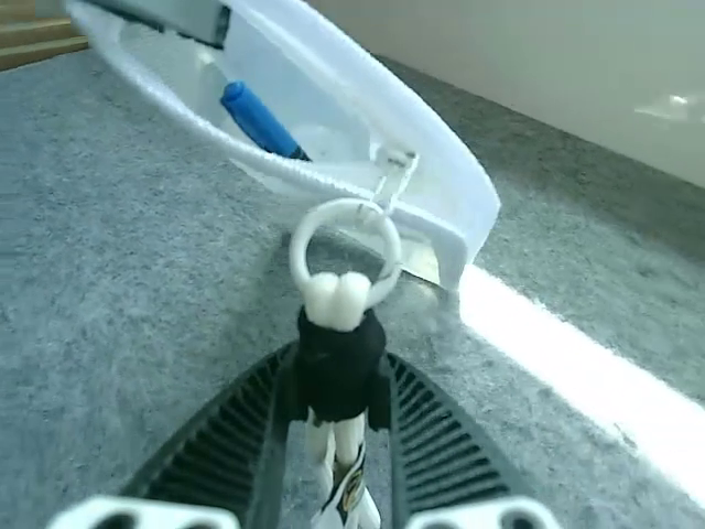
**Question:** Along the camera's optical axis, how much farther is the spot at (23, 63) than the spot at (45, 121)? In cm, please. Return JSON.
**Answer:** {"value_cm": 11}

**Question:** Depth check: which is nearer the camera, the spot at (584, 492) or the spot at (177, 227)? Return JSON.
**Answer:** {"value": "spot at (584, 492)"}

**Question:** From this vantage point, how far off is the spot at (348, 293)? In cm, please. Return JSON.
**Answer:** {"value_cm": 11}

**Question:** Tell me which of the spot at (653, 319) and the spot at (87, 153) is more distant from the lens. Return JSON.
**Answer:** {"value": "spot at (87, 153)"}

